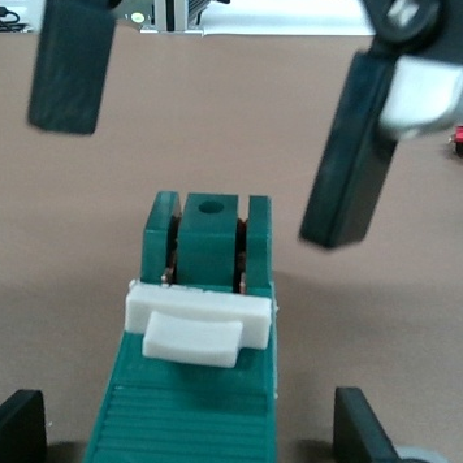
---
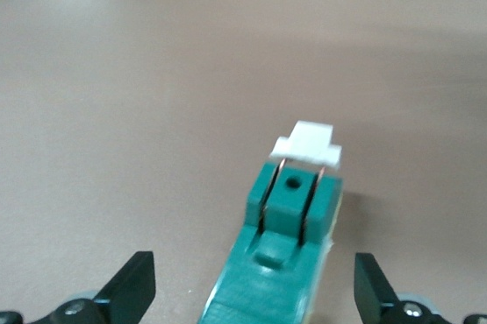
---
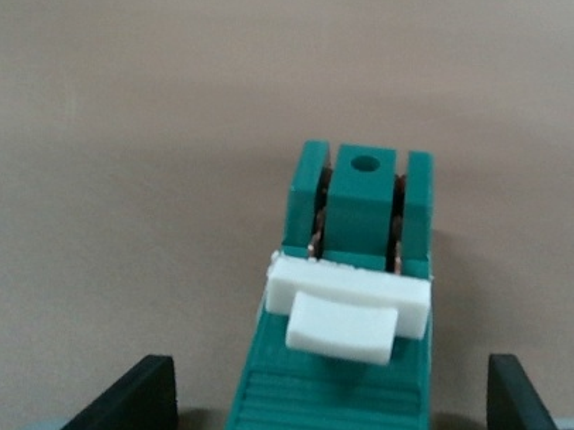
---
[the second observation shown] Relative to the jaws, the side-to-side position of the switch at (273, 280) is 0.9 cm right.
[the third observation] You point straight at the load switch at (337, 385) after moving 0.5 cm right and 2.0 cm up.
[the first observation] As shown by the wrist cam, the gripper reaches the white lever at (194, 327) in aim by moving up.
